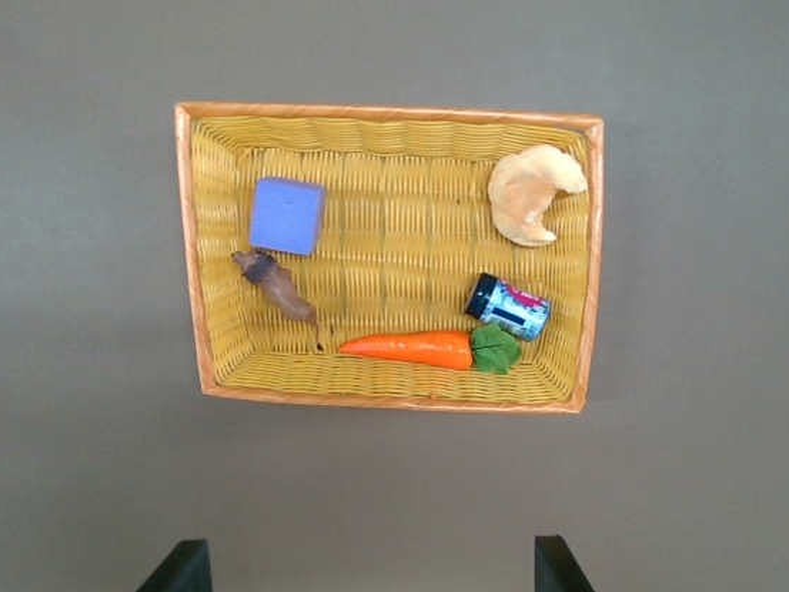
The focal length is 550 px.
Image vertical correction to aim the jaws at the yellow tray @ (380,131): up
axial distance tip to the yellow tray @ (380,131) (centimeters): 38.4
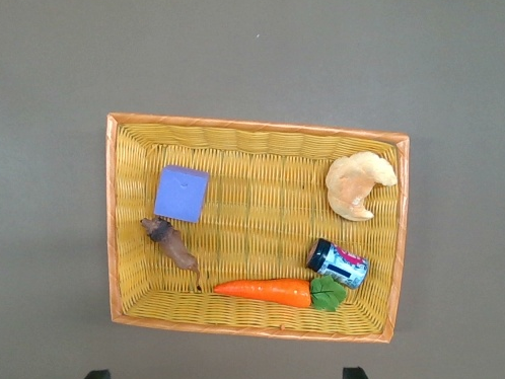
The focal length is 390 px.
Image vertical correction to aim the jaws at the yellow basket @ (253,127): up
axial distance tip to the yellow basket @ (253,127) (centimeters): 35.7
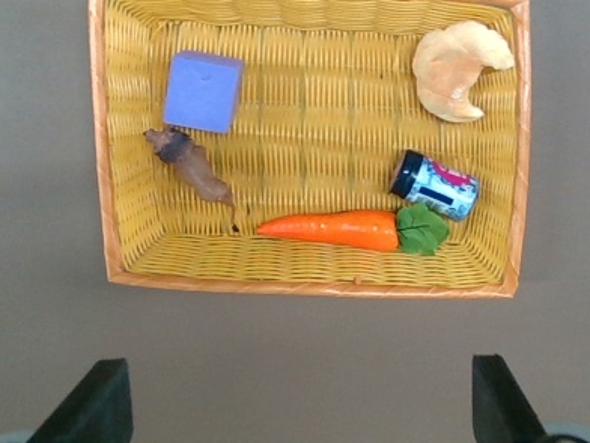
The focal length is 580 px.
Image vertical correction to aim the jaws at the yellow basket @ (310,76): up
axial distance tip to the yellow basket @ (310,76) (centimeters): 43.2
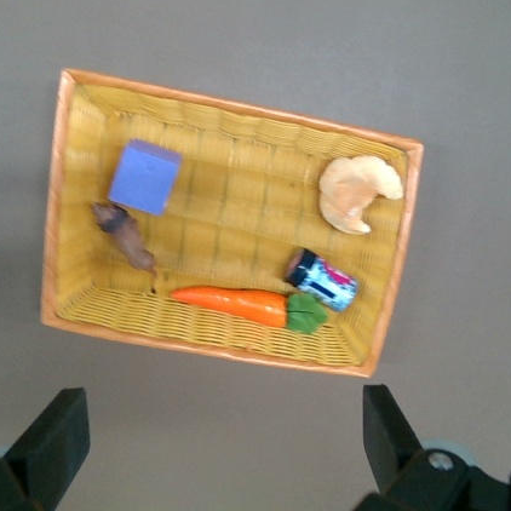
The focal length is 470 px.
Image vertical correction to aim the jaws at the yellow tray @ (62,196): up
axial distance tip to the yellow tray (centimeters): 34.5
